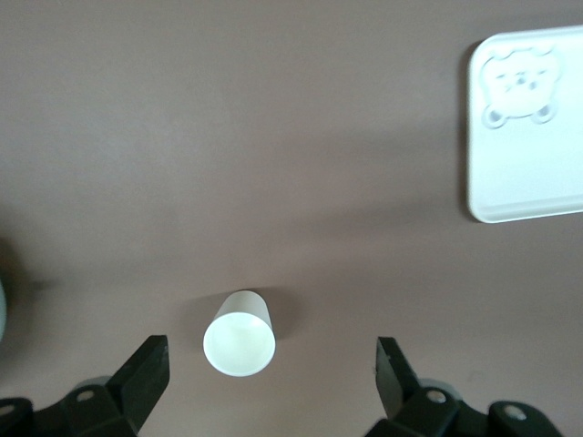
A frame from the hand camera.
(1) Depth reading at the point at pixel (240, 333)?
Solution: 387 mm
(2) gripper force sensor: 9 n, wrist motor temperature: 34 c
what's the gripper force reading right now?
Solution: it's 9 n
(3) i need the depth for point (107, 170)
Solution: 409 mm
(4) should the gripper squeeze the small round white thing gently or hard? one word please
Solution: gently
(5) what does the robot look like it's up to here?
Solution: it seems to be lining up its open gripper to pick up the small white cylindrical object.
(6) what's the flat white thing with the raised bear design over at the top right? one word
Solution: tray
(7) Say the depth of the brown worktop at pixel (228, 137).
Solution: 411 mm
